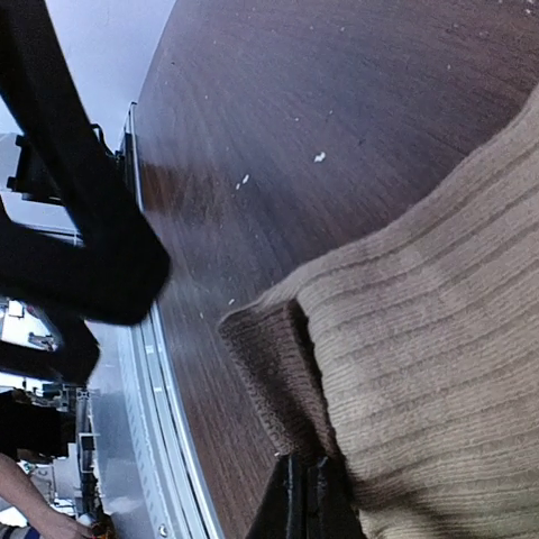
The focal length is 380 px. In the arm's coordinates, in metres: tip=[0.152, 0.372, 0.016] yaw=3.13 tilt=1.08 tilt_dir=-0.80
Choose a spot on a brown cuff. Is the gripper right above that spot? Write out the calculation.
Brown cuff: pixel (273, 372)
Going straight down, the gripper lands at: (321, 467)
Error right in the image: about -0.007 m
Error up in the image: about 0.027 m
Image right, in the arm's axes = (cos(yaw), sin(yaw)) = (cos(3.13), sin(3.13)) = (-1.000, 0.012)
Image up, in the arm's axes = (-sin(yaw), cos(yaw)) = (-0.012, -1.000)
Move = error right * image right + error up * image up = -0.007 * (-1.000, 0.012) + 0.027 * (-0.012, -1.000) = (0.007, -0.027) m
Goal = tip + move = (0.152, 0.372) + (0.007, -0.027) = (0.159, 0.345) m
Length of the move = sqrt(0.007^2 + (-0.027)^2) = 0.028 m
Lined up (within 0.02 m)? 0.028 >= 0.02, so no
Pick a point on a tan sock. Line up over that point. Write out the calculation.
Tan sock: pixel (474, 338)
Going straight down, the gripper lands at: (321, 467)
Error right in the image: about 0.049 m
Error up in the image: about 0.032 m
Image right, in the arm's axes = (cos(yaw), sin(yaw)) = (cos(3.13), sin(3.13)) = (-1.000, 0.012)
Image up, in the arm's axes = (-sin(yaw), cos(yaw)) = (-0.012, -1.000)
Move = error right * image right + error up * image up = 0.049 * (-1.000, 0.012) + 0.032 * (-0.012, -1.000) = (-0.049, -0.031) m
Goal = tip + move = (0.152, 0.372) + (-0.049, -0.031) = (0.103, 0.341) m
Length of the move = sqrt((-0.049)^2 + (-0.031)^2) = 0.058 m
Already lined up (within 0.02 m)? 0.058 >= 0.02, so no
